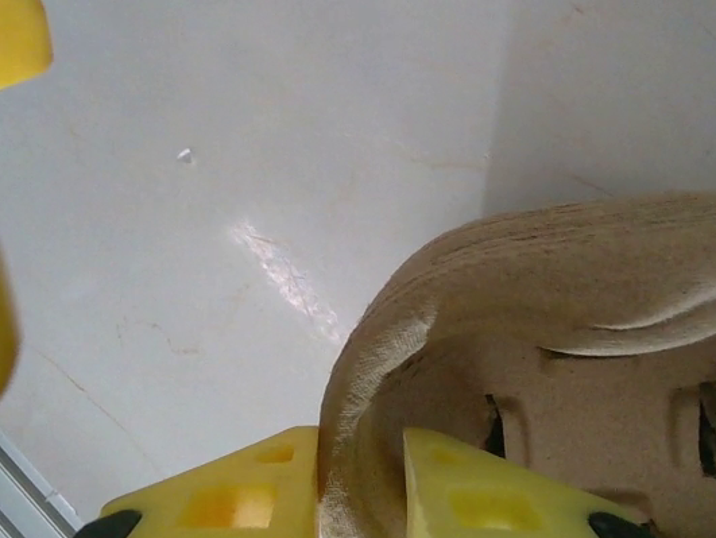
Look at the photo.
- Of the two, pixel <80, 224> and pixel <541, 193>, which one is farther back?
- pixel <80, 224>
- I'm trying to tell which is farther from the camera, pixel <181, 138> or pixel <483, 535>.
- pixel <181, 138>
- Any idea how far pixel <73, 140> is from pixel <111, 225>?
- about 0.034 meters
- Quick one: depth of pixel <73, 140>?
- about 0.195 meters
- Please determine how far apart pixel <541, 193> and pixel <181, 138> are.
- about 0.121 meters
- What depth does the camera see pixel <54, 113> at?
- about 0.195 meters
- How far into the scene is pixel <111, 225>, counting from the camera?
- about 0.198 meters
